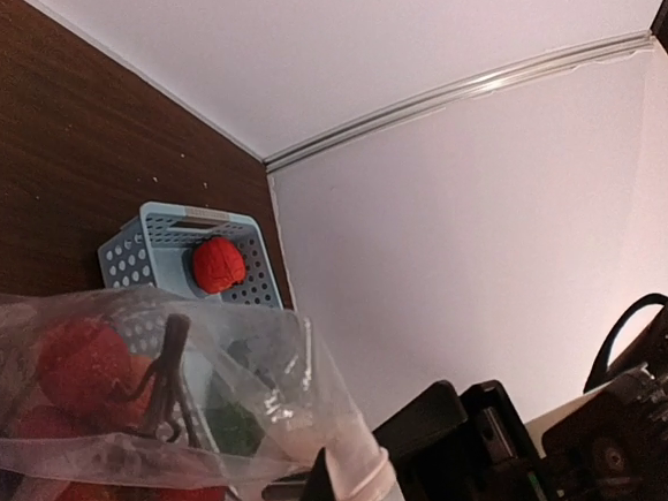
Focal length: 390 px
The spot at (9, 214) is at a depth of 24.5 cm.
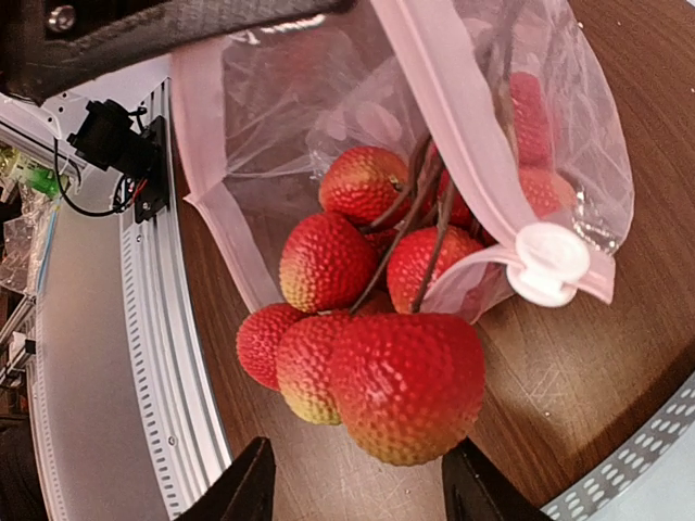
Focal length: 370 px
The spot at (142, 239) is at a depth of 45.3 cm.
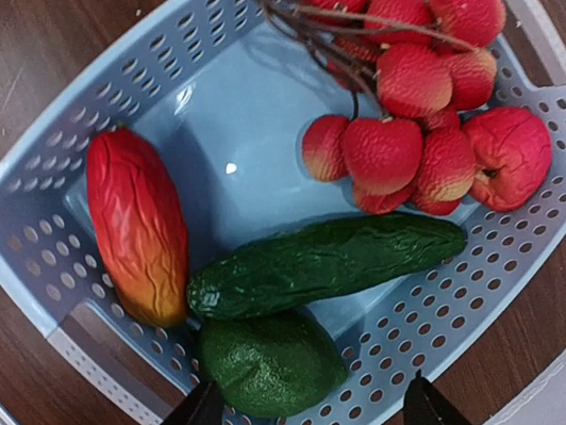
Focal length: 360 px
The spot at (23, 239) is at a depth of 14.0 cm.
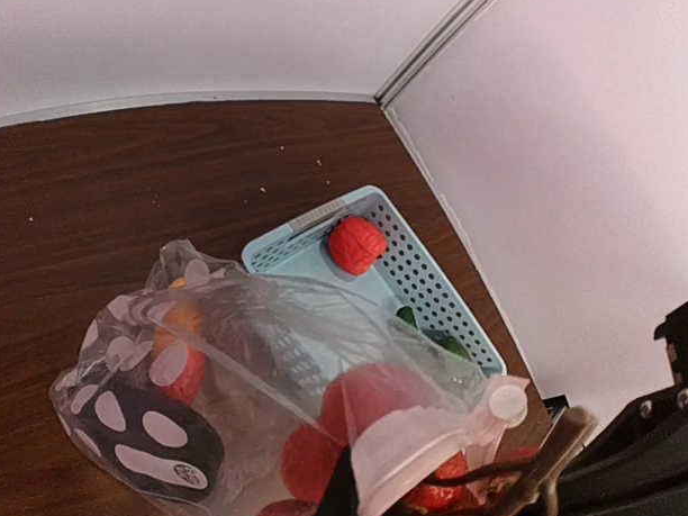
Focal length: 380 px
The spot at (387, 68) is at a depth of 65.2 cm.
